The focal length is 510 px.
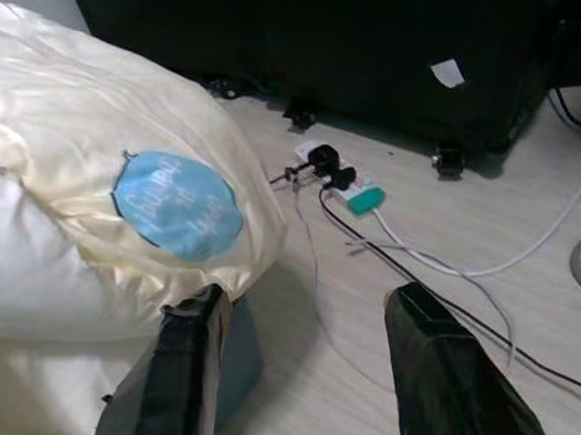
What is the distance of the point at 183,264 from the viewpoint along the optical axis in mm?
303

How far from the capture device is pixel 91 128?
308 mm

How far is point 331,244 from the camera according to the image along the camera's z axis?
809mm

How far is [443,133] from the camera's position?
32.50 inches

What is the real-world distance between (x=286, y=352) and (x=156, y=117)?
43.8cm

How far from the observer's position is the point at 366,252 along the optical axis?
2.590 ft

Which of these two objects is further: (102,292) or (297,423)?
(297,423)

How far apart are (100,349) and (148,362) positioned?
0.217 m

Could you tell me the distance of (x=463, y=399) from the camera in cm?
7.1

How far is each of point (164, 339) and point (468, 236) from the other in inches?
29.99

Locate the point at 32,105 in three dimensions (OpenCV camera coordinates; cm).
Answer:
(-16.1, -7.0, 30.6)

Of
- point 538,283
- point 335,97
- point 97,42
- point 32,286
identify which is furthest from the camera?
point 335,97

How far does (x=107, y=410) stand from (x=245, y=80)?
989 millimetres

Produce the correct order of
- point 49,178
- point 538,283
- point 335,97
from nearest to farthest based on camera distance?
point 49,178 < point 538,283 < point 335,97

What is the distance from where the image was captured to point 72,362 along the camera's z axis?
10.29 inches

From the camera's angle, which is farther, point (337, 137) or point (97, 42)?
point (337, 137)

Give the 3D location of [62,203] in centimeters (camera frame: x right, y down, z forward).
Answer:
(-12.7, -0.8, 27.2)

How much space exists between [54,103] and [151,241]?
0.114 meters

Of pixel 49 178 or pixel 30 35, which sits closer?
pixel 49 178

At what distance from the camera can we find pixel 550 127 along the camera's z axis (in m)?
0.918

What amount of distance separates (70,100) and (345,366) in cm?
48.7

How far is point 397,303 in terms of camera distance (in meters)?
0.100

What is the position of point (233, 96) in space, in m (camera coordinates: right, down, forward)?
(-0.122, -0.256, 1.072)
